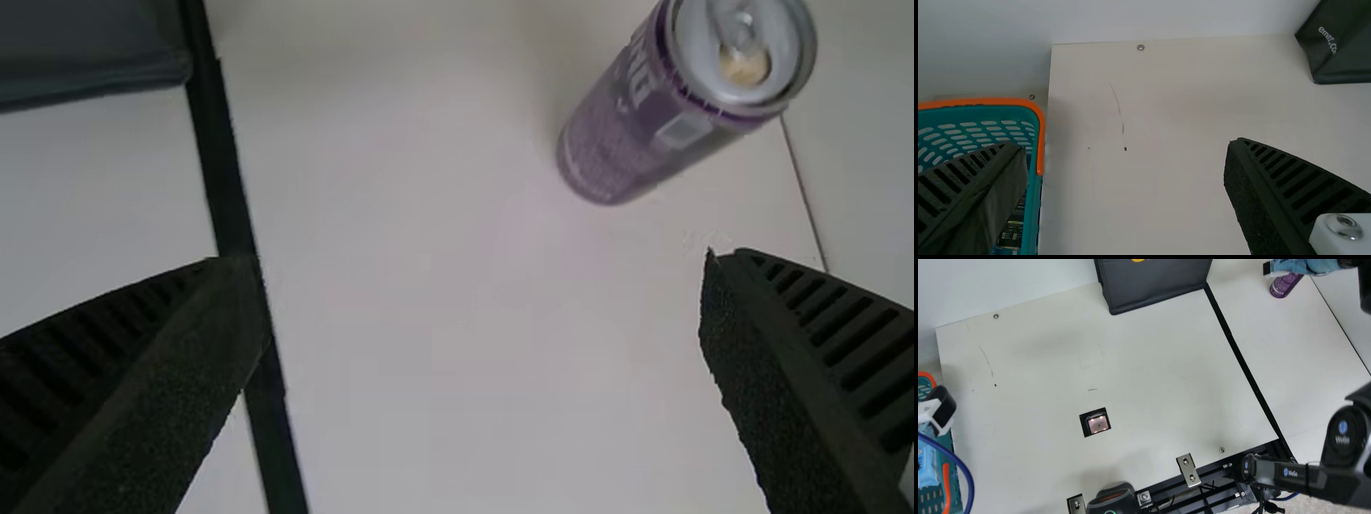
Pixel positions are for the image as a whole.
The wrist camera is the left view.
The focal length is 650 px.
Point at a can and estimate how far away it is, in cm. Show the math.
Position in the image: (633, 132)
Edges: (630, 42), (740, 135)
Apparent span = sqrt((740 - 630)^2 + (135 - 42)^2) = 144 px
Real span: about 5.1 cm
Distance from the camera = focal length * real span / apparent span = 650 * 5.1 / 144 = 23.0 cm
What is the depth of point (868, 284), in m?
0.38
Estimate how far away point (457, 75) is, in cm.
35.0
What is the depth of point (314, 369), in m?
0.31
